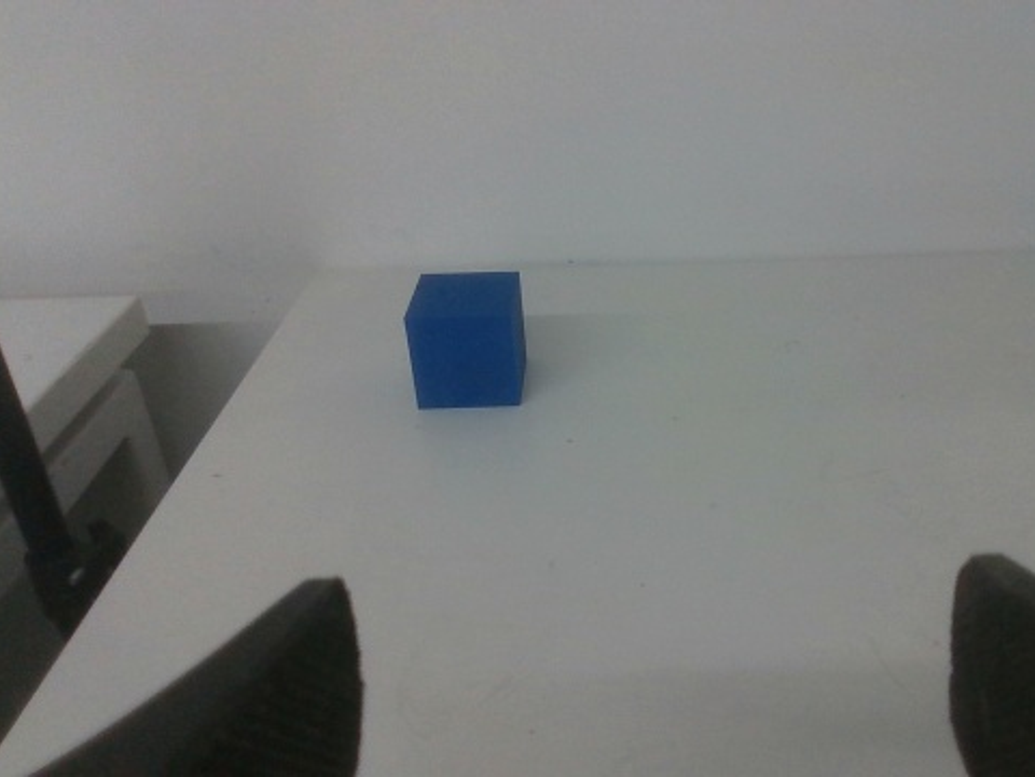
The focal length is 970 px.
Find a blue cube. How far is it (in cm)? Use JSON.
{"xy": [466, 333], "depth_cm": 46.8}
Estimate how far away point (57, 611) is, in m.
0.478
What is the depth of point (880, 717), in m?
0.315
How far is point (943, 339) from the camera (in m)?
0.541
